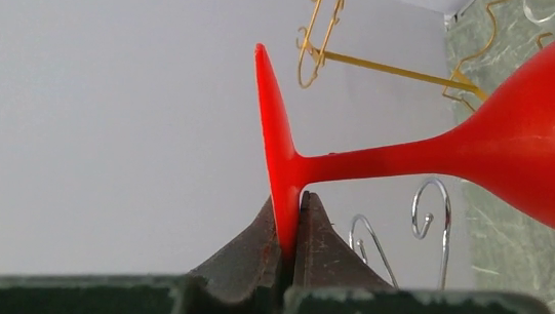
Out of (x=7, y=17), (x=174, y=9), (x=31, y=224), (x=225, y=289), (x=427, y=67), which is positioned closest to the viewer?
(x=225, y=289)

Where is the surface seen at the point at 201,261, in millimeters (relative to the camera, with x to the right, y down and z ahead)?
(-101, 141, 616)

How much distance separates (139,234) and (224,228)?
0.369 feet

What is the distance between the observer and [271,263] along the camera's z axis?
86mm

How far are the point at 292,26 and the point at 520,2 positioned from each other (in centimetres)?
38.5

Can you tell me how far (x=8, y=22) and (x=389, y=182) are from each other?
61.9 cm

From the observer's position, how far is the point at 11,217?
1.885 ft

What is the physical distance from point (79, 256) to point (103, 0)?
15.24 inches

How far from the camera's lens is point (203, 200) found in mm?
644

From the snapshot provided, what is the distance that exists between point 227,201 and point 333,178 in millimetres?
536

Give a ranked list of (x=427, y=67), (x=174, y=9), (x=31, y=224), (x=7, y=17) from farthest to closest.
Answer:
(x=427, y=67) > (x=174, y=9) > (x=7, y=17) > (x=31, y=224)

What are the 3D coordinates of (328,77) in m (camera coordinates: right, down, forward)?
(0.092, -0.141, 0.776)

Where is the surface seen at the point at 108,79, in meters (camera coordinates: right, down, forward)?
(-0.244, -0.113, 0.665)

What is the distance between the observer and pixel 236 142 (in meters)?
0.687

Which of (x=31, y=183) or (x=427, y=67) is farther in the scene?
(x=427, y=67)

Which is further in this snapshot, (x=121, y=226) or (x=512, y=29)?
(x=512, y=29)

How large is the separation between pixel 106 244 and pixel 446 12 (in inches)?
30.65

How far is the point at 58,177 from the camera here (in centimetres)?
60.4

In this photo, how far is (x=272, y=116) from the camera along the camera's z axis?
0.355 feet

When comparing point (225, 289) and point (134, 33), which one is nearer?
point (225, 289)

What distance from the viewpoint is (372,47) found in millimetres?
832

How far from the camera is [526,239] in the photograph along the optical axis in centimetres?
60.0

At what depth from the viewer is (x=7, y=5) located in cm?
66.1
